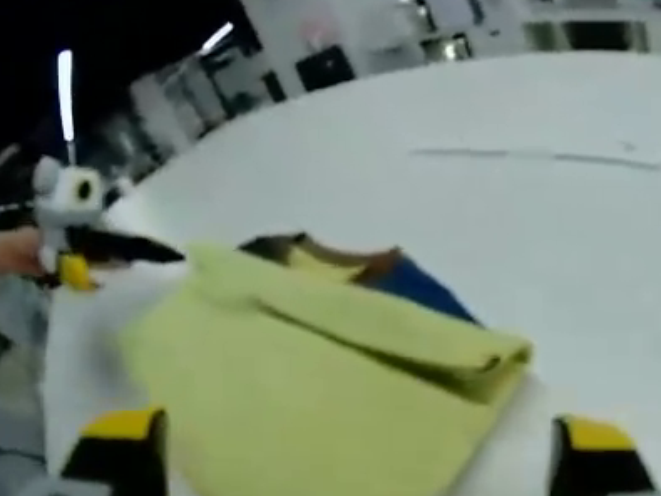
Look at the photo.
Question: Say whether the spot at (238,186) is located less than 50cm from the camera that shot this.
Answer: No.

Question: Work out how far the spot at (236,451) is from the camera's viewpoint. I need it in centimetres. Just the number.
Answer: 18.0

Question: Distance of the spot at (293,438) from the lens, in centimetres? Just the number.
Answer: 17.5

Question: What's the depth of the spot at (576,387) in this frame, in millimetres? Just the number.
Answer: 130

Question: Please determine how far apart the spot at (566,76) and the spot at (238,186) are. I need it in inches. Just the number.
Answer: 25.7

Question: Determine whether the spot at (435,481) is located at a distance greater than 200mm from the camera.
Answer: No.

